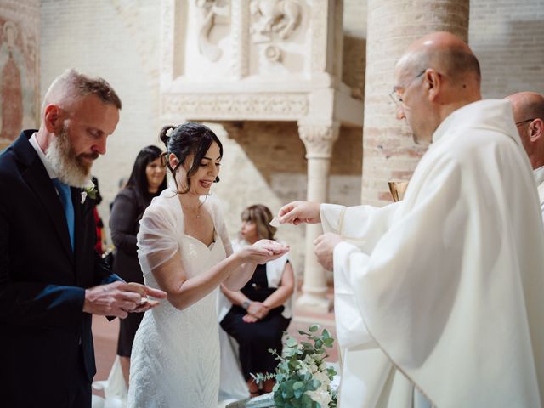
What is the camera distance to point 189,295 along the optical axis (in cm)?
228

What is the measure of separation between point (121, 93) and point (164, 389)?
9.36m

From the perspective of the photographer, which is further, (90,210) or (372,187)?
(372,187)

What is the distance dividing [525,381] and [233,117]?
20.0ft

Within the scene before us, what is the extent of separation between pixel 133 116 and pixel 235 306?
728 cm

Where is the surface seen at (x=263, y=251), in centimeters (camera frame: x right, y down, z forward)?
(-3, 19, 227)

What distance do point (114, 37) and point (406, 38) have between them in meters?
7.60

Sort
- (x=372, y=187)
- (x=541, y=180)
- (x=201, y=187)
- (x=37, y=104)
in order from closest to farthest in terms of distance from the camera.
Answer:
(x=201, y=187), (x=541, y=180), (x=37, y=104), (x=372, y=187)

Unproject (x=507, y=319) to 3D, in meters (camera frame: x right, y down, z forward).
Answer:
(0.71, 0.35, 1.66)

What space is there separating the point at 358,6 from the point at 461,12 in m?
3.86

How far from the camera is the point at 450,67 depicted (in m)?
1.78

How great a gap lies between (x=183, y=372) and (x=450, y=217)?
4.52 feet

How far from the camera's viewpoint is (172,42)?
7504 mm

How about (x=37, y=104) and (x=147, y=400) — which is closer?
(x=147, y=400)

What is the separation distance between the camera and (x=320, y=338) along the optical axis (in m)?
2.56

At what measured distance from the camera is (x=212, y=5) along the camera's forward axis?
738 cm

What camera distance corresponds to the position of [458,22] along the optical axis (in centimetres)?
497

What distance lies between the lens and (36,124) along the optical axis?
3.91 metres

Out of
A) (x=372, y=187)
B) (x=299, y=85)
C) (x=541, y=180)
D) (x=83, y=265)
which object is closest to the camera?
(x=83, y=265)

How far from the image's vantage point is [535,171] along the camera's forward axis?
9.55 ft

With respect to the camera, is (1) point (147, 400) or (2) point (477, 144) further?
(1) point (147, 400)

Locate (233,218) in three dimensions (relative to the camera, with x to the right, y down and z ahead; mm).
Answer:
(-686, 249, 9750)

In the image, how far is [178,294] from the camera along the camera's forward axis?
229 centimetres
